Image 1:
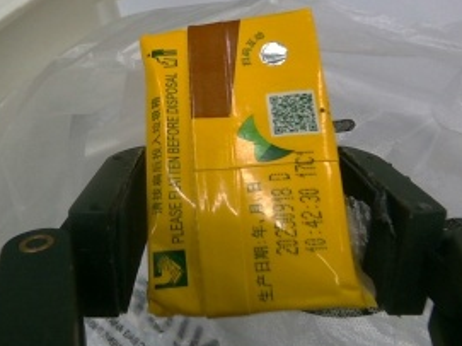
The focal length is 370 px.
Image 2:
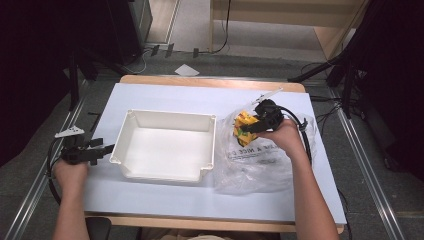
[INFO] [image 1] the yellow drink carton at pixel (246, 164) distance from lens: 73 millimetres
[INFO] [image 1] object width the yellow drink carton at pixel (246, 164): 38 millimetres
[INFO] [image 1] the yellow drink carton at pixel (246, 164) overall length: 62 millimetres
